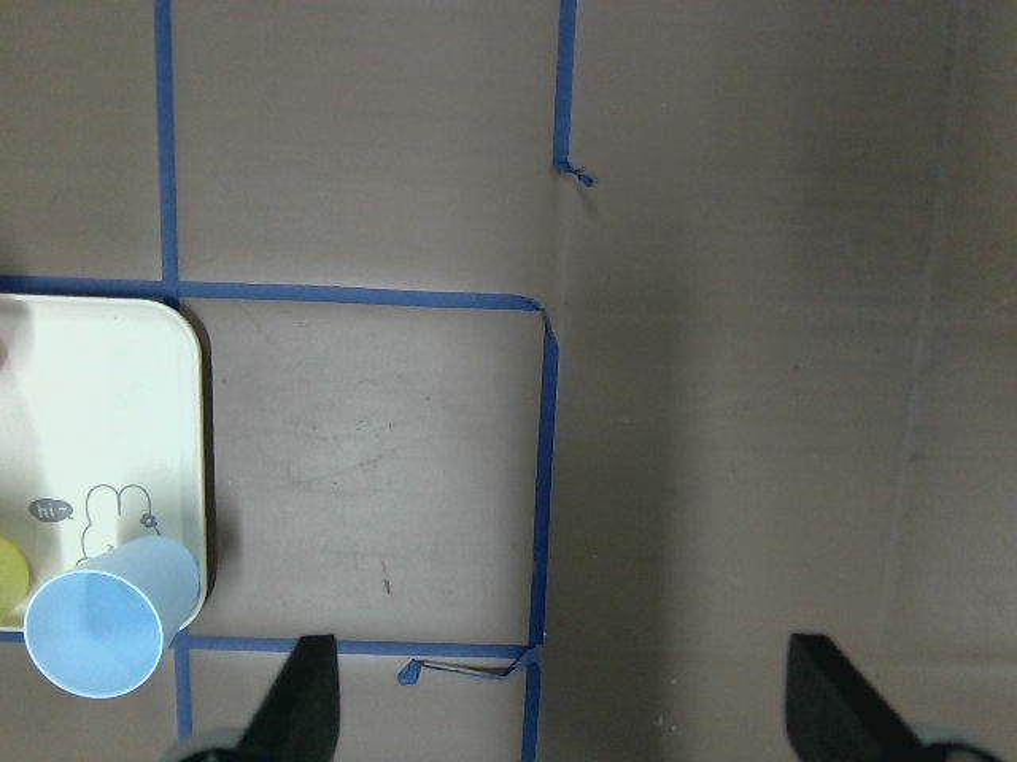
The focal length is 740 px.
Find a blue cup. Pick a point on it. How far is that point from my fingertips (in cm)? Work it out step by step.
Where the fingertips would meet: at (569, 648), depth ≈ 16.0 cm
Blue cup: at (104, 619), depth ≈ 46.1 cm
Ahead = object depth − fingertip depth = 46.1 − 16.0 = 30.1 cm
Right of the fingertips ≈ -26.8 cm
Down from the fingertips ≈ 9.0 cm
Total distance = √(ahead² + right² + down²) = √(30.1² + (-26.8)² + 9.0²) = 41.3 cm
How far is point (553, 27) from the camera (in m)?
0.443
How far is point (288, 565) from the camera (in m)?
0.493
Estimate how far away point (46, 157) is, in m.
0.448
